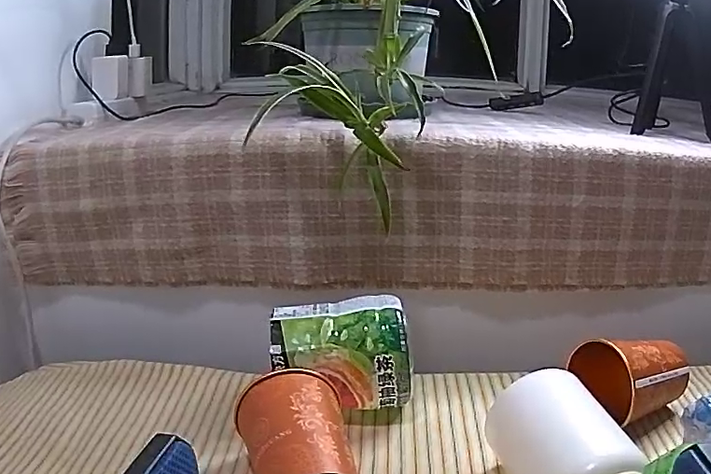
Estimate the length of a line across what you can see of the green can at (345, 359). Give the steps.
True size ≈ 9.2 cm
Edge pixels: (276, 368), (408, 351)
Apparent size = √((408 - 276)² + (368 - 351)²) = 133 px
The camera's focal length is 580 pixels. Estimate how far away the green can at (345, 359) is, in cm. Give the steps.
Depth = focal length · true size / apparent size = 580 · 9.2 / 133 = 40.1 cm
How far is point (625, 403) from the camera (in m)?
0.395
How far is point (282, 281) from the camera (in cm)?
48.9
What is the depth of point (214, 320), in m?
0.500
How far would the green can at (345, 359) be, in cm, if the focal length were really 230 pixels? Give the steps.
Depth = focal length · true size / apparent size = 230 · 9.2 / 133 = 15.9 cm
